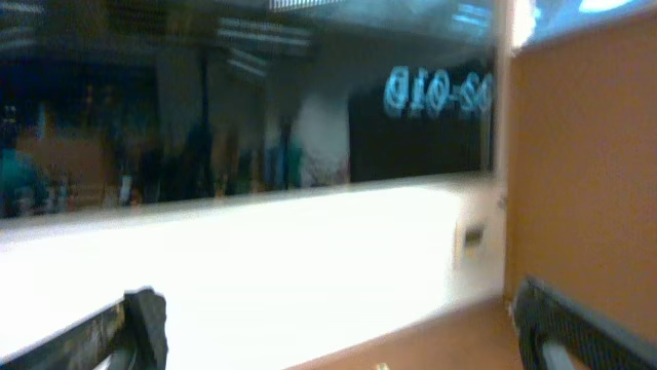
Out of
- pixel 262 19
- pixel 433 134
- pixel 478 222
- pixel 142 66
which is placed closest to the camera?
pixel 142 66

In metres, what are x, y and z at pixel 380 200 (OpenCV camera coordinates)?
(0.133, 0.040, 0.868)

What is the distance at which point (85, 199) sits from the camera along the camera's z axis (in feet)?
1.948

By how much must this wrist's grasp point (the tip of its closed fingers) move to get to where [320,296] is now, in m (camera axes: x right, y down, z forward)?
(-0.019, 0.233, 0.708)

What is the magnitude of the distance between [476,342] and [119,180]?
3.110ft

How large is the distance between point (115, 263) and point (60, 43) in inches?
15.35

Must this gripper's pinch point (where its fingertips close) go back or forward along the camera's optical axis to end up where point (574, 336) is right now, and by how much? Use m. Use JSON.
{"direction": "back", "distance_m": 0.026}

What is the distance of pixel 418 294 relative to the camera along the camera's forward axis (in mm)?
949

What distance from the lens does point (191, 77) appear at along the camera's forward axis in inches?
25.51

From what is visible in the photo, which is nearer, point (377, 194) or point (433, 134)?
point (377, 194)

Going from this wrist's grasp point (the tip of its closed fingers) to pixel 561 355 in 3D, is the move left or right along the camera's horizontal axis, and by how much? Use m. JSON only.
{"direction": "right", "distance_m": 0.055}

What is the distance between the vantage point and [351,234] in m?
0.833

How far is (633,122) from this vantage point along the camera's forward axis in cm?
69.1

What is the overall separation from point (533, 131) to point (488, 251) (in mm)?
393

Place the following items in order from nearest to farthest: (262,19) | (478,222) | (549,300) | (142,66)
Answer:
1. (549,300)
2. (142,66)
3. (262,19)
4. (478,222)

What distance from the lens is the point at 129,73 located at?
0.604 metres

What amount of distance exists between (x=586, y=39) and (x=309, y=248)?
0.808 meters

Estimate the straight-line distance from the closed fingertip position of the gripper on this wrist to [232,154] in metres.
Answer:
0.644

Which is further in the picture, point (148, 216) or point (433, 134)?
point (433, 134)

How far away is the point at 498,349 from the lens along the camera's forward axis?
859 mm

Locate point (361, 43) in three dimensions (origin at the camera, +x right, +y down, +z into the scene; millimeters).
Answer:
(79, -343, 805)

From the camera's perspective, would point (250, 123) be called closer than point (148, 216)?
No

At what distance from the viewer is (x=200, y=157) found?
2.205ft

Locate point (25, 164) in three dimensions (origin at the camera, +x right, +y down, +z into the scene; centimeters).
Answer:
(-51.0, -3.5, 55.4)

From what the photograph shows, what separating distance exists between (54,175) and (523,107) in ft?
3.633

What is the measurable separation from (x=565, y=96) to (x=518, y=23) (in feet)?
0.815

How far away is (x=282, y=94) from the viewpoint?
2.407 ft
